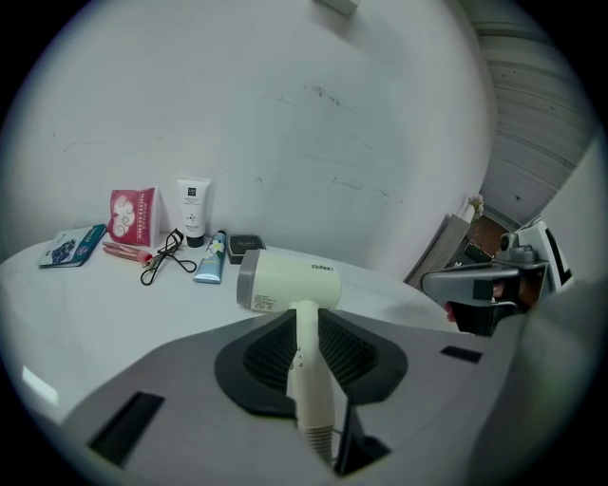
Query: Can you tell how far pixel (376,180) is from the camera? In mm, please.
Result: 337
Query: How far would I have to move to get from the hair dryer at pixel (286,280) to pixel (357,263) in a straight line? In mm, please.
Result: 408
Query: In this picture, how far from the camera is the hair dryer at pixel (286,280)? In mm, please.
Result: 142
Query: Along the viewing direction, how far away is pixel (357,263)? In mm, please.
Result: 490
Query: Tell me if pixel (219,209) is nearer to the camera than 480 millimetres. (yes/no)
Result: Yes
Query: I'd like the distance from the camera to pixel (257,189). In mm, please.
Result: 246
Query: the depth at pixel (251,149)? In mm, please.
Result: 206
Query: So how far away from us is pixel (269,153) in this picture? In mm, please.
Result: 220
